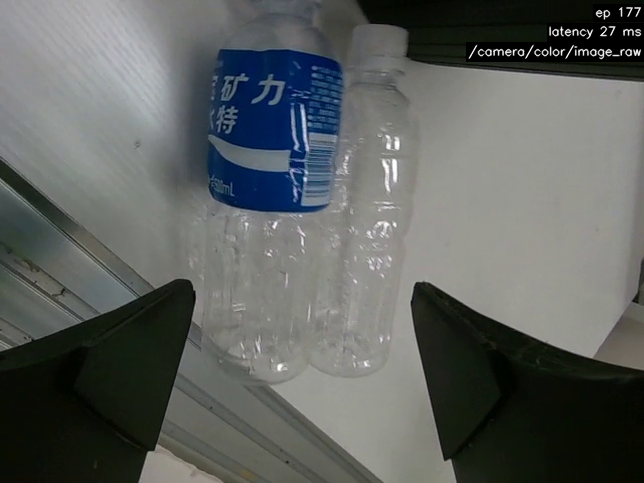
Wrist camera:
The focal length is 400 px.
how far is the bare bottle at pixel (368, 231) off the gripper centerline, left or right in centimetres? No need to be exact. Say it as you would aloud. right by four centimetres
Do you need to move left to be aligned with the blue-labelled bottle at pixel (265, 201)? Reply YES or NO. YES
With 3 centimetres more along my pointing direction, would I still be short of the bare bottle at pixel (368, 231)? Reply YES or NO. YES
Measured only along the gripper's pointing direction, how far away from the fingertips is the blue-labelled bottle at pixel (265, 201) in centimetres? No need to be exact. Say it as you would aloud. four centimetres
